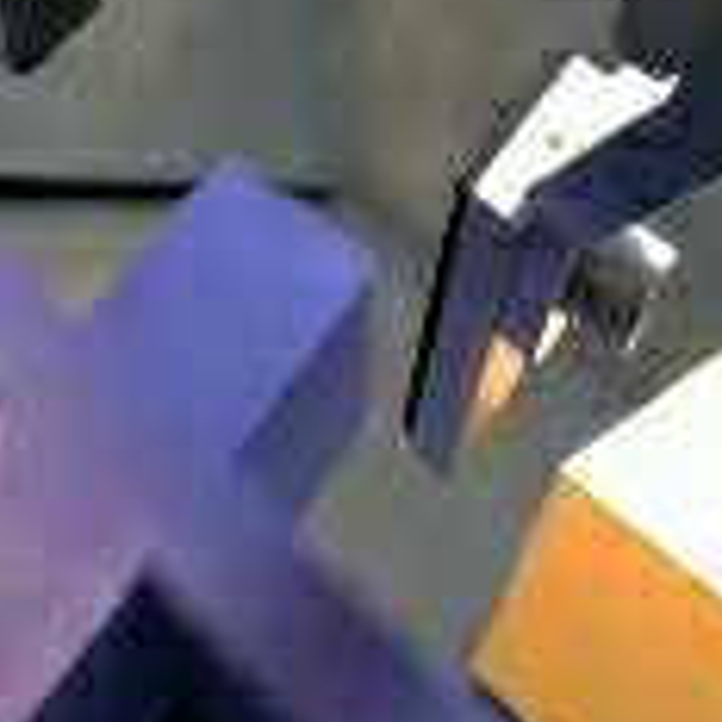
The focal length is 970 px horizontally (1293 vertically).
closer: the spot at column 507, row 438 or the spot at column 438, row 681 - The spot at column 438, row 681.
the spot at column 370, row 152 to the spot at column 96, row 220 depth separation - 19.3 centimeters.
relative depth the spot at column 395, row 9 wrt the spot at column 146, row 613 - 47.4 centimeters.
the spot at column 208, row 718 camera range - 12.2 centimeters.
